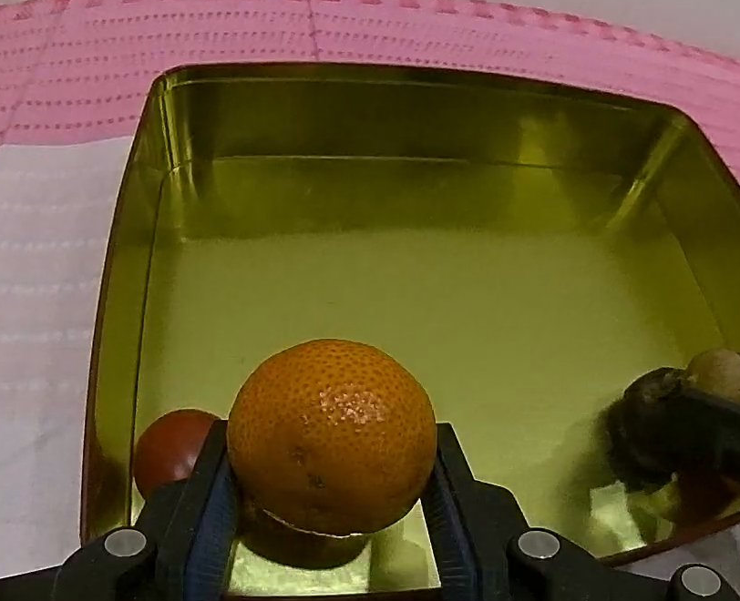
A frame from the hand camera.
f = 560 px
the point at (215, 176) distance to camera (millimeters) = 220
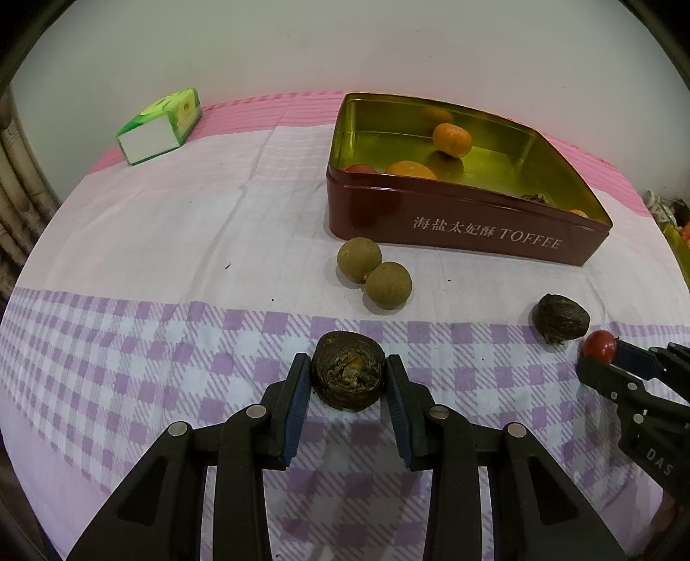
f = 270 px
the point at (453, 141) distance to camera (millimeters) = 214
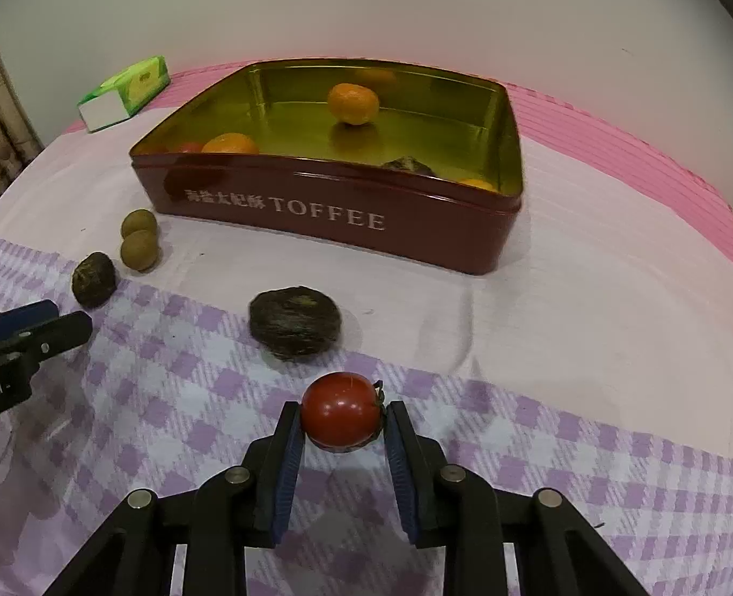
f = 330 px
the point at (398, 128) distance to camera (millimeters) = 252
